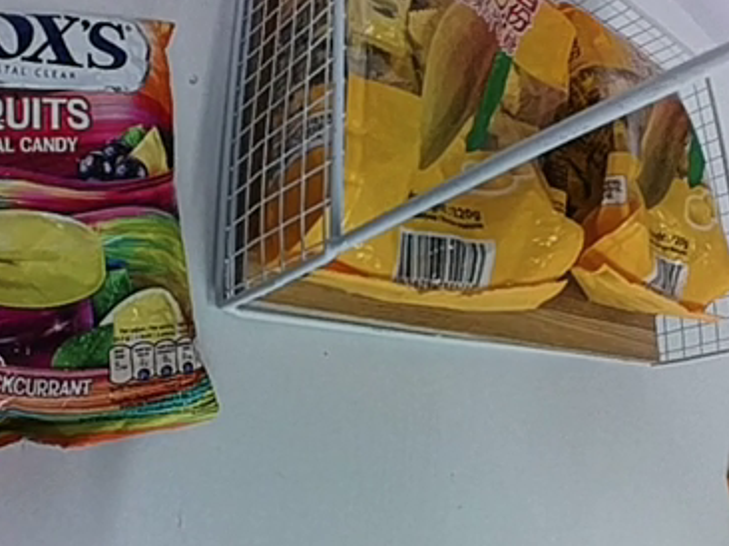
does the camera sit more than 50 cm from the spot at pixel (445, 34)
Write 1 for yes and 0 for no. 0
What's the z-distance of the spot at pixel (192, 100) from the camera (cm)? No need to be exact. 27 cm
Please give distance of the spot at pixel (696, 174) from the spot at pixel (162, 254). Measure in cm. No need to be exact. 29 cm
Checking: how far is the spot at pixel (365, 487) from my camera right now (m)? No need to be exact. 0.27 m
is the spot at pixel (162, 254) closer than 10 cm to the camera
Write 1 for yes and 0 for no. 0
